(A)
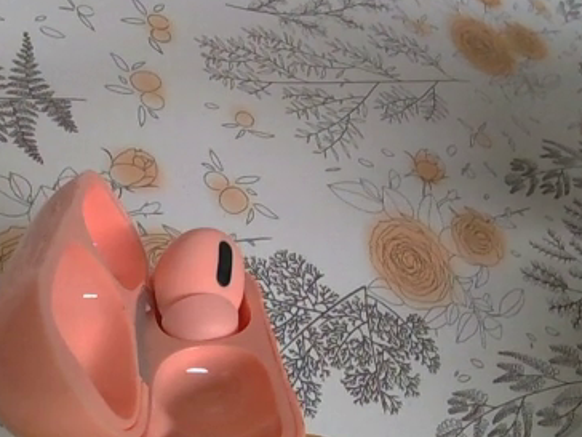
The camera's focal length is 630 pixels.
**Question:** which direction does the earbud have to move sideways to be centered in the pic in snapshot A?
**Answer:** right

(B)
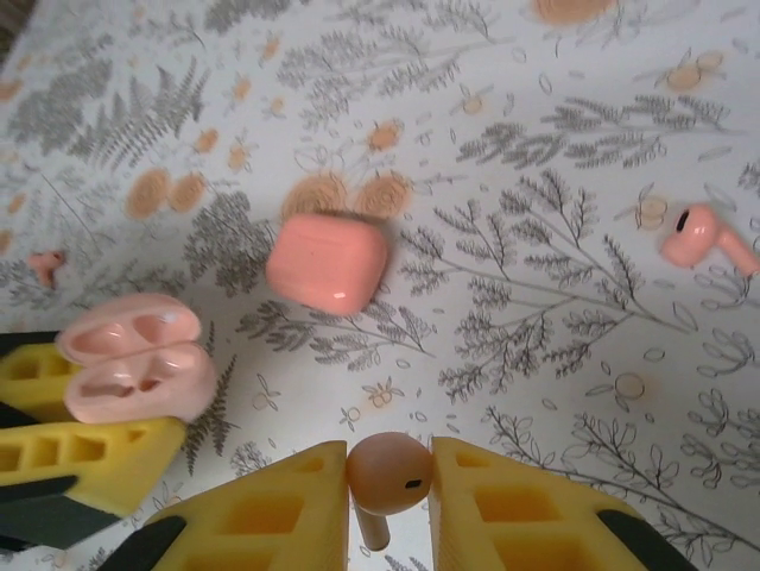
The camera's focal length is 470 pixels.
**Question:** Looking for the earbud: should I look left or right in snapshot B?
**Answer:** right

